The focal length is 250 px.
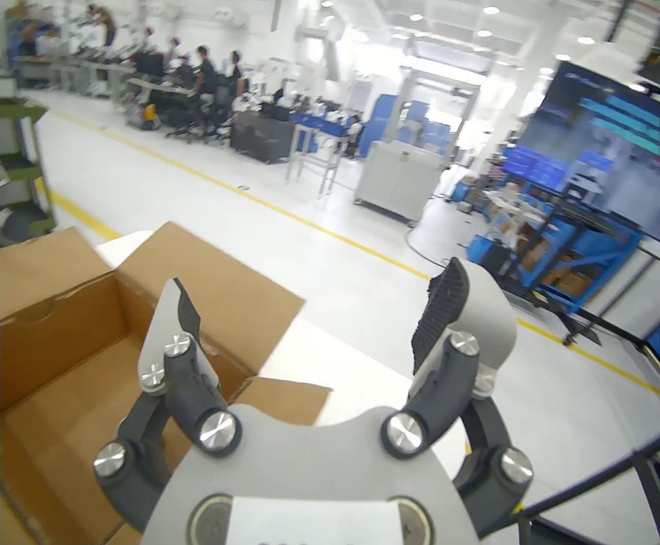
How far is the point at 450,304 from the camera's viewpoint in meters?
0.088

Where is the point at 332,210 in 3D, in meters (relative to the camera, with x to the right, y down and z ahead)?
(0.132, -0.598, 2.940)

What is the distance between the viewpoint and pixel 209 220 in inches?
79.74

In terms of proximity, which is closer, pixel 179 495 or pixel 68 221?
pixel 179 495

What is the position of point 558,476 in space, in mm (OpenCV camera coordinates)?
(1150, 1039, 1008)

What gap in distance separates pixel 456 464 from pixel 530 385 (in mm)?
1591

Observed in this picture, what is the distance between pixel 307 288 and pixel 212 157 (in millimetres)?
2631

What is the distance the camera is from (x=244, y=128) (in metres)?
3.591

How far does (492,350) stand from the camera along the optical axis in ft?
0.253

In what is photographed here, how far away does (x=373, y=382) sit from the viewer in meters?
0.529

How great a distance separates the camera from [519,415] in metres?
1.267

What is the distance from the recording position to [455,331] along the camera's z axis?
0.257 ft

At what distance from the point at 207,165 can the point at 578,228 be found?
3.904 m

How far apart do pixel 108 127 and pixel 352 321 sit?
12.829 feet

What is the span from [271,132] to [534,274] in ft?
11.971

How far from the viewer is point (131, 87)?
10.435 feet

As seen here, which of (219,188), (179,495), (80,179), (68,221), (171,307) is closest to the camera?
(179,495)

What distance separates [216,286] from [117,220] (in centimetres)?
185.4

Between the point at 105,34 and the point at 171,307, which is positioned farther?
the point at 105,34

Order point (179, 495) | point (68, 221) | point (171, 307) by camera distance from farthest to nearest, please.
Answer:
1. point (68, 221)
2. point (171, 307)
3. point (179, 495)

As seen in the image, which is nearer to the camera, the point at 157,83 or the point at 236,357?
the point at 236,357

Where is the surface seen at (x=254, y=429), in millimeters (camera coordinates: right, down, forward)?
(-16, 40, 57)

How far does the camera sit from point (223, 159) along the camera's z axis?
3.314m
